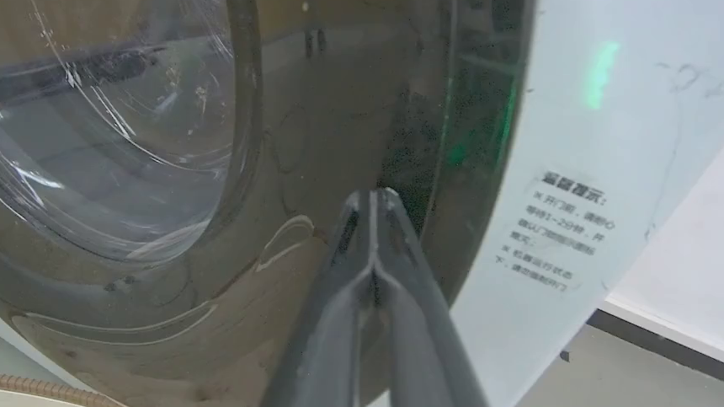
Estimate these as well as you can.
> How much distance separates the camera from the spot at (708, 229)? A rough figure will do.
62 centimetres
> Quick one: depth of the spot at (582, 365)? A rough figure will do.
73 centimetres
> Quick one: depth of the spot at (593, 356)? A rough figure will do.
75 centimetres
